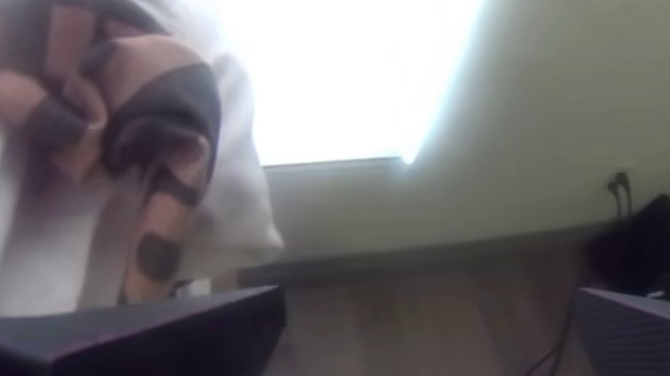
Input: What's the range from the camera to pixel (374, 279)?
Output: Maybe 48 in.
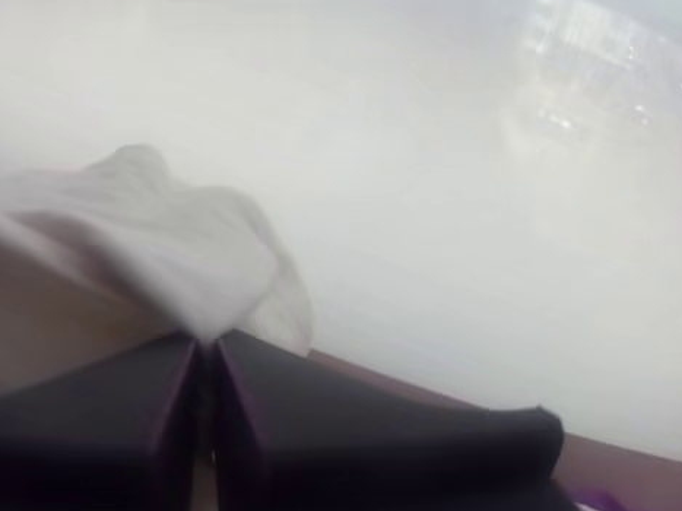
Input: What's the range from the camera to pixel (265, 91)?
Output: Maybe 12 in.
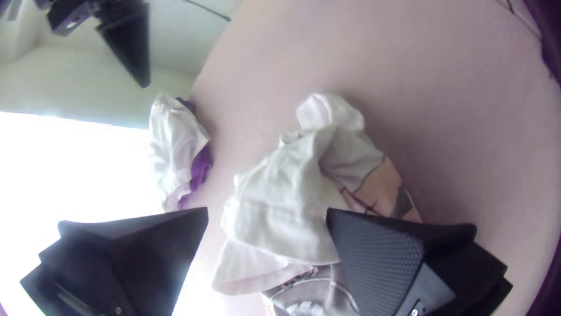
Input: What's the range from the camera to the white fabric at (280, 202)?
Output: Maybe 5 in.
